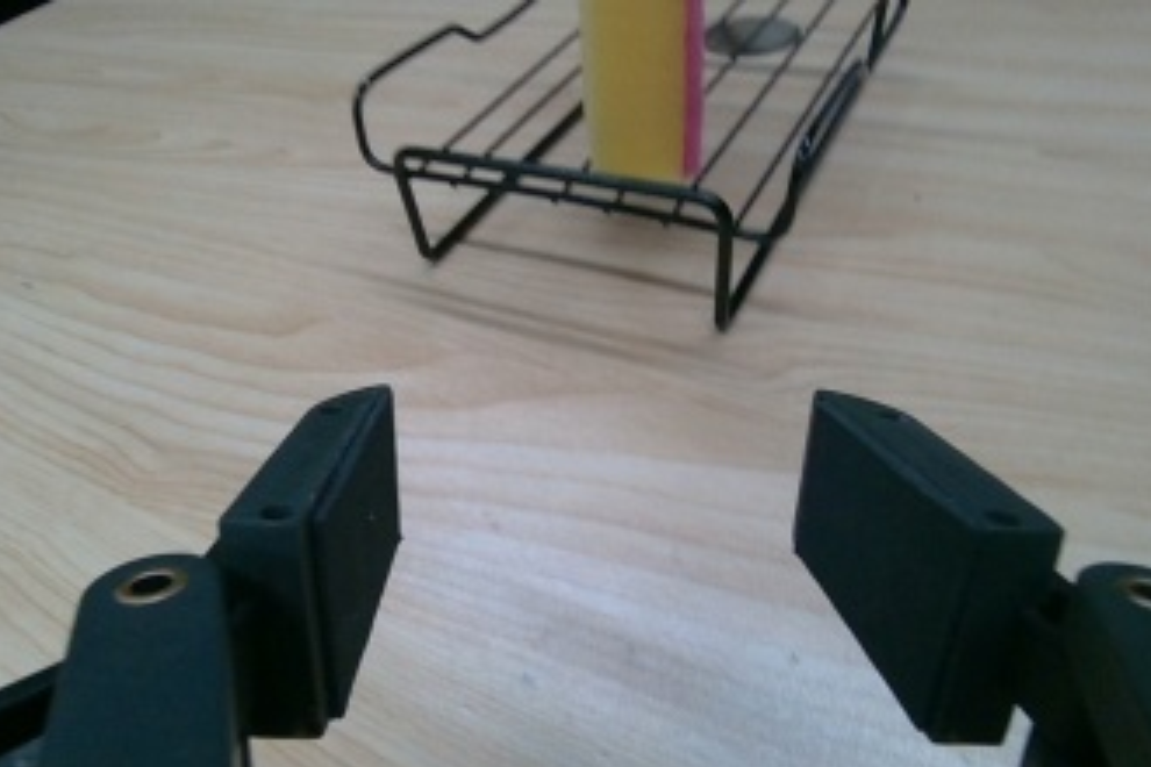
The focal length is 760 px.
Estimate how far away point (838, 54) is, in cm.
33.9
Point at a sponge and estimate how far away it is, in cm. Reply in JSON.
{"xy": [664, 85], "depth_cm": 19.6}
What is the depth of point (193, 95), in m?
0.412
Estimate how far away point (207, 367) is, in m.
0.246
